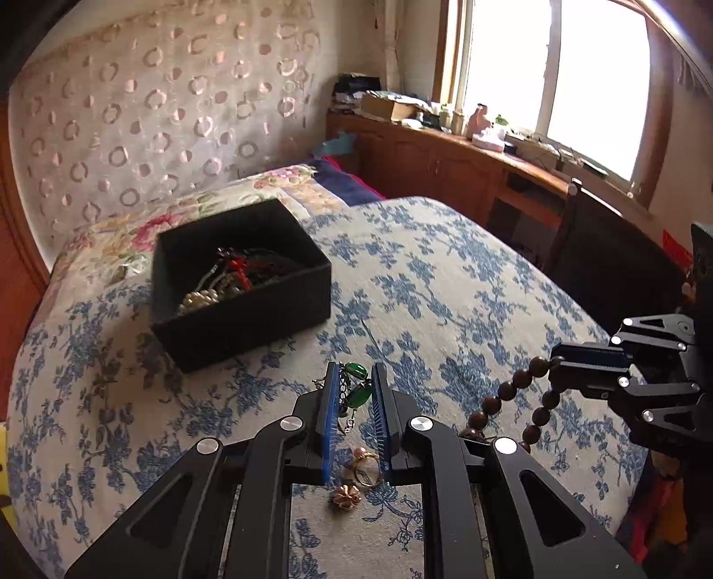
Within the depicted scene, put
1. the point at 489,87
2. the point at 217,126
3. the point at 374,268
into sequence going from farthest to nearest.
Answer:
the point at 217,126, the point at 489,87, the point at 374,268

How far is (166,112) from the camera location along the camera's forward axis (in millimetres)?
1115

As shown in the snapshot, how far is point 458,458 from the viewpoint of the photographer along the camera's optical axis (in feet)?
0.205

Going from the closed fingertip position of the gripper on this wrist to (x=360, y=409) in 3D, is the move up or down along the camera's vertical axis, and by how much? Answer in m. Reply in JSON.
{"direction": "down", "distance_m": 0.034}

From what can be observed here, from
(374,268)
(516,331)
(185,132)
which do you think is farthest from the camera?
(185,132)

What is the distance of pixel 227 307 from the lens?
0.155 metres

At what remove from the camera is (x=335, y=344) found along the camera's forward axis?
20.3 centimetres

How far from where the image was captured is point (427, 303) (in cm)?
24.1

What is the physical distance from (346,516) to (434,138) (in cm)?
154.3

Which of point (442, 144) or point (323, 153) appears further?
point (323, 153)

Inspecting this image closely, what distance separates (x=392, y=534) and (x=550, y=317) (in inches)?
10.09

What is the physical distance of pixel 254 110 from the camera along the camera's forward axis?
4.849ft

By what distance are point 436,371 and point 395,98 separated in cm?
174.2

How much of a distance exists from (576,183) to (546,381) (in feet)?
2.045

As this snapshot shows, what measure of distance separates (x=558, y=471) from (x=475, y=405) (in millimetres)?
91

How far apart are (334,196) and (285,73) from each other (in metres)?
1.296

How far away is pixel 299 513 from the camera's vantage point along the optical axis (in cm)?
11.7

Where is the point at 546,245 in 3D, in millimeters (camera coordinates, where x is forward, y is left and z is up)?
(1291, -1101, 334)

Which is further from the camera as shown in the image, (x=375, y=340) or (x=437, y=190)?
(x=437, y=190)

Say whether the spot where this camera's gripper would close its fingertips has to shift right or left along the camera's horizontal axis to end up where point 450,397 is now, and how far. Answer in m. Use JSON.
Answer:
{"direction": "right", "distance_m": 0.066}

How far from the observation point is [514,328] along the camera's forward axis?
0.745 feet

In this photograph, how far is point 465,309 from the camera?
24.0cm

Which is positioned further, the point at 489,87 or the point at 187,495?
the point at 489,87

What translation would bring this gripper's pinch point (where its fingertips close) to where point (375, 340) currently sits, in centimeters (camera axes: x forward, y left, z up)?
(7.8, -1.5, 0.6)

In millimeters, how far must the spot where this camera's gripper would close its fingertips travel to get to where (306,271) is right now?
76

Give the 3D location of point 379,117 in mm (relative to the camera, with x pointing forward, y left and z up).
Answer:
(1464, -145, 1188)

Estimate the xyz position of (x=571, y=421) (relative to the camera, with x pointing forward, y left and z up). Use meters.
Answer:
(0.157, -0.177, -0.097)
